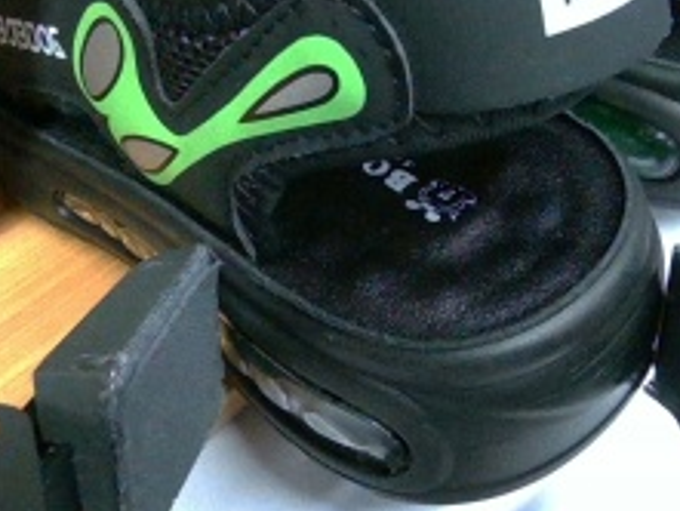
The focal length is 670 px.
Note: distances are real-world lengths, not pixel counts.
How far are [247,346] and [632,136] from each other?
0.091 m

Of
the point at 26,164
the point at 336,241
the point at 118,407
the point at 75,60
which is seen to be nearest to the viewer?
the point at 118,407

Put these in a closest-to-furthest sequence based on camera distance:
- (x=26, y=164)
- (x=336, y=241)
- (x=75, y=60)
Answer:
1. (x=336, y=241)
2. (x=75, y=60)
3. (x=26, y=164)

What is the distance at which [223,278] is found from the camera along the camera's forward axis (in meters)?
0.095

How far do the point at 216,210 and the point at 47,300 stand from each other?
0.069 m

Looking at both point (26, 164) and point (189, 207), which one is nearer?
point (189, 207)

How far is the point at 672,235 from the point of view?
0.156 metres

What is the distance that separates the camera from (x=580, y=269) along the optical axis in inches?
3.10

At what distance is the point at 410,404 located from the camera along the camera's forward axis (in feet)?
0.299

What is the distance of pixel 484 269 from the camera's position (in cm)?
8.1

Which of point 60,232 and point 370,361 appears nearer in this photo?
point 370,361

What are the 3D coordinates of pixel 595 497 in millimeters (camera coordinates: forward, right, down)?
(124, 48, 46)

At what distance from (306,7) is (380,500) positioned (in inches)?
3.47

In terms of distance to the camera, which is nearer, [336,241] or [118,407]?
[118,407]

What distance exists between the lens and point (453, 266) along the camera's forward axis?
3.22 inches

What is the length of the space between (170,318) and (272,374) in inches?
0.78

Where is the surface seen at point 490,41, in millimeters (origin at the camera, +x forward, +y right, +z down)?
(75, 17, -25)

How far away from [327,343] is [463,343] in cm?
2.3

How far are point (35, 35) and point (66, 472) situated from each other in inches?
3.31

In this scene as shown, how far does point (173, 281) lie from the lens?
84mm

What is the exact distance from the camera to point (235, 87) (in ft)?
0.306

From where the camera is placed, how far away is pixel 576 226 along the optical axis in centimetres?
8.2

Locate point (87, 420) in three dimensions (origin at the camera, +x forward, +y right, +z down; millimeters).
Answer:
(67, -25, 16)
